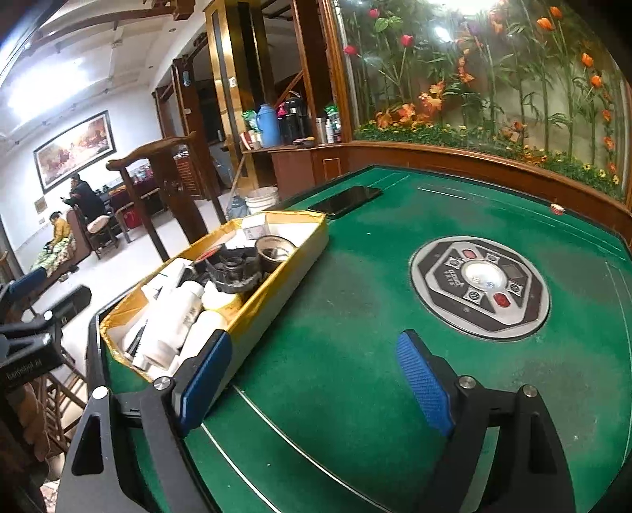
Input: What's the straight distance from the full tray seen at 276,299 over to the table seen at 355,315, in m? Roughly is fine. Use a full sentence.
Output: The full tray seen at 276,299 and the table seen at 355,315 sit about 0.08 m from each other.
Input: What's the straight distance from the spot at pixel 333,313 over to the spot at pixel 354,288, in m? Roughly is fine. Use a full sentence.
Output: The spot at pixel 333,313 and the spot at pixel 354,288 sit about 0.04 m from each other.
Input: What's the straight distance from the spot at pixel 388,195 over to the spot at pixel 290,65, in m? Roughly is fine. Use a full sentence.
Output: The spot at pixel 388,195 and the spot at pixel 290,65 sit about 2.19 m from each other.
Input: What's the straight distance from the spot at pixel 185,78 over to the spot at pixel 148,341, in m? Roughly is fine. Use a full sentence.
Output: The spot at pixel 185,78 and the spot at pixel 148,341 sit about 4.04 m from each other.
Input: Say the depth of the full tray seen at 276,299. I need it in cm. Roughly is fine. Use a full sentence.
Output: Relative to the camera, the full tray seen at 276,299 sits at a depth of 23 cm.
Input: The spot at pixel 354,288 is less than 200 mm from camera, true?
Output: No
